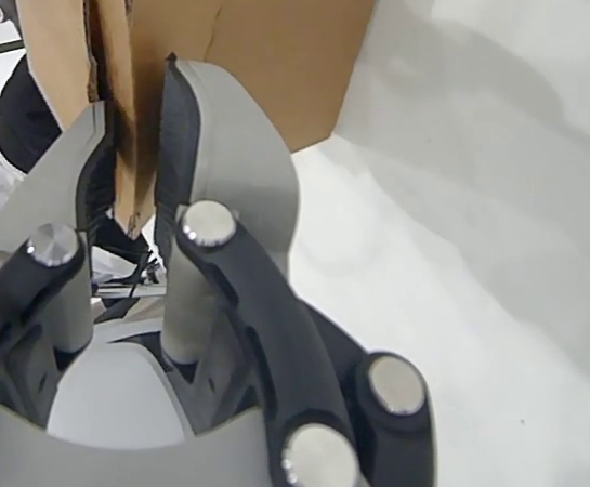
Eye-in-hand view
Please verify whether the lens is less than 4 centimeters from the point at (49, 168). No
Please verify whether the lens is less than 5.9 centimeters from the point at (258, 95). No
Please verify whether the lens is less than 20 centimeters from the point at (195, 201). Yes
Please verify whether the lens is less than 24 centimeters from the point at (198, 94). Yes
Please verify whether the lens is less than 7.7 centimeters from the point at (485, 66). No
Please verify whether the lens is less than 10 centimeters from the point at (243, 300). Yes
